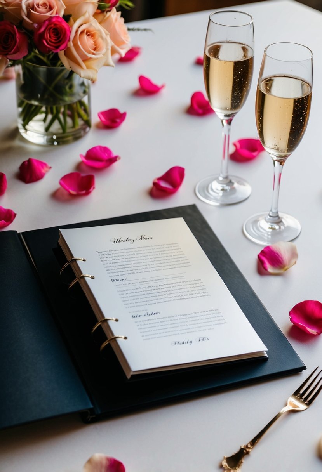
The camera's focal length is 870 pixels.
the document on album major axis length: 0.24 meters
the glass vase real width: 0.11 meters
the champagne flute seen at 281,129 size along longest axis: 0.21 meters
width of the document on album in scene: 0.14 meters
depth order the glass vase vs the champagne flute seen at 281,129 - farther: the glass vase
